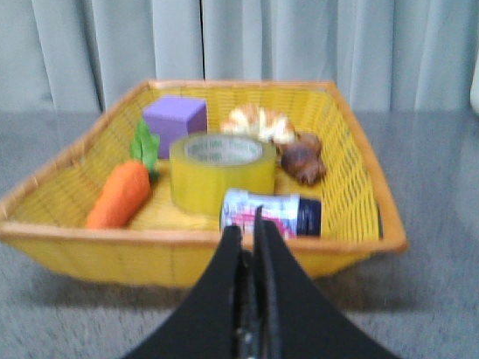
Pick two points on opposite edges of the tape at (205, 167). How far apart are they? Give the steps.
Real span ≈ 10.3 cm
Edge pixels: (170, 175), (274, 175)
Span in the image = 274 - 170 = 104 px
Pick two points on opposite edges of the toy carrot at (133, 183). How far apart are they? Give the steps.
Real span ≈ 4.2 cm
Edge pixels: (112, 172), (149, 193)
Span in the image = sqrt((149 - 112)^2 + (193 - 172)^2) = 43 px
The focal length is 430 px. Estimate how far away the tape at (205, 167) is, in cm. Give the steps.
Depth = focal length * real span / span in the image = 430 * 10.3 / 104 = 42.6 cm
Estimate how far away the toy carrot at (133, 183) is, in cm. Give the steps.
Depth = focal length * real span / span in the image = 430 * 4.2 / 43 = 42.0 cm
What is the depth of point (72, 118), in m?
0.766
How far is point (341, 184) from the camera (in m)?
0.414
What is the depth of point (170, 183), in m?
0.485
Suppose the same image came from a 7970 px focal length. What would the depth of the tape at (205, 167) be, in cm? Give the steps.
Depth = focal length * real span / span in the image = 7970 * 10.3 / 104 = 789.3 cm
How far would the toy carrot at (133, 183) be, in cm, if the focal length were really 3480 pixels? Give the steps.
Depth = focal length * real span / span in the image = 3480 * 4.2 / 43 = 339.9 cm
